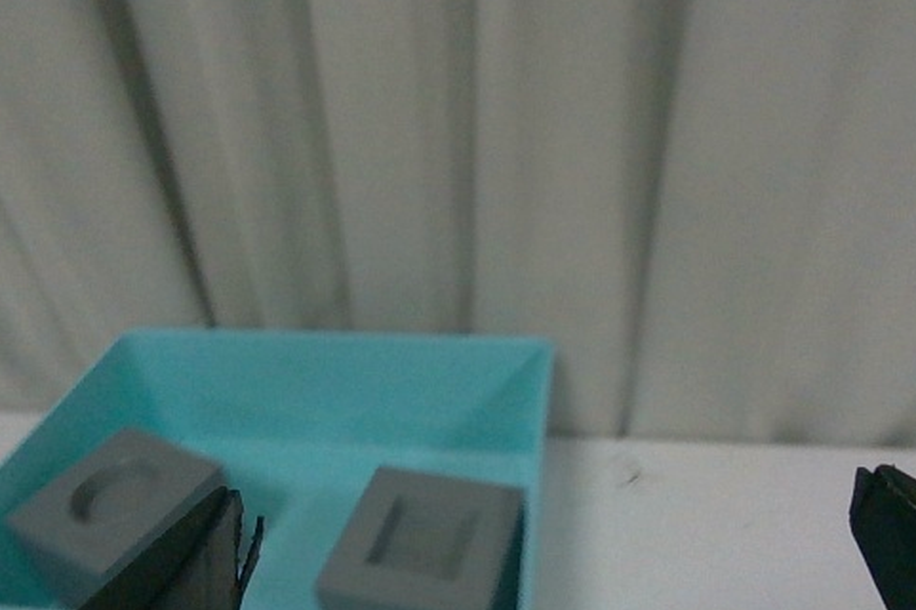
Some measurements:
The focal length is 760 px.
(1) Describe the move, relative to the hand, that would put the fingertips at the recessed cube at column 98, row 513.
Solution: I'd say 219 millimeters left, 248 millimeters down and 251 millimeters forward.
(2) Is the gap between the fingertips and the blue box at column 482, row 399 smaller than 630 millimeters?
Solution: Yes.
